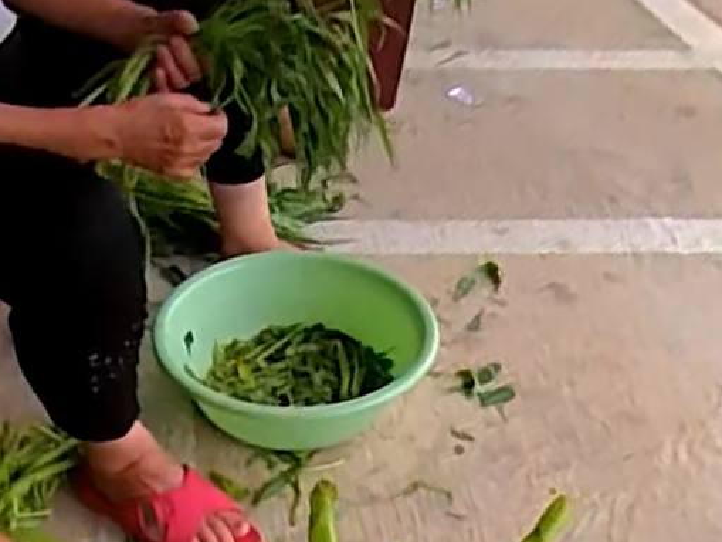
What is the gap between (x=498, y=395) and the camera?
1.33m

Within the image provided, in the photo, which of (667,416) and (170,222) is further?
(170,222)

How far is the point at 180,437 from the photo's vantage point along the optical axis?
1.22 meters

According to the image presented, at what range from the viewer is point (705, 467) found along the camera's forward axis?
1251 mm

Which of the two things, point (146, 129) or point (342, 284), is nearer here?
point (146, 129)

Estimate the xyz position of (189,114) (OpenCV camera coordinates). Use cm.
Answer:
(-18.0, -16.2, 101.2)

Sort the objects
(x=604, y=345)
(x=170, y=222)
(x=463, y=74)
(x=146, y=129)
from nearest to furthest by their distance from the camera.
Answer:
1. (x=146, y=129)
2. (x=604, y=345)
3. (x=170, y=222)
4. (x=463, y=74)

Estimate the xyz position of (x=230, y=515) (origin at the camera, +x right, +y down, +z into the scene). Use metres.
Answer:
(-0.147, 0.276, 1.066)

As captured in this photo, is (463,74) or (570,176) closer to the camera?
(570,176)

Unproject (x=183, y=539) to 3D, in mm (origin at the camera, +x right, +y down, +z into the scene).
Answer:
(-197, 299, 1046)

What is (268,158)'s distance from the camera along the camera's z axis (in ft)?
3.59

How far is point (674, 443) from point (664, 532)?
16.1cm

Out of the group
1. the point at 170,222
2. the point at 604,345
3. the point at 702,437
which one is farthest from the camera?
the point at 170,222

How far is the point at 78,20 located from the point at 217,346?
0.46 meters

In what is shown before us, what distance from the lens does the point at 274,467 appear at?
1.19 meters

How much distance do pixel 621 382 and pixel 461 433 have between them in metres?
0.25

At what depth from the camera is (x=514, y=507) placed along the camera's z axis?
3.774 ft

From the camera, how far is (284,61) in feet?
3.60

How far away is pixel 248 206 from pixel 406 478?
0.47m

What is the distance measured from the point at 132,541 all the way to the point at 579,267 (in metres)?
0.90

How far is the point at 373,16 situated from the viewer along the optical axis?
1.04m

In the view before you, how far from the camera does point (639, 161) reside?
1.96m

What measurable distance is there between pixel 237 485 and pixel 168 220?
0.55 m
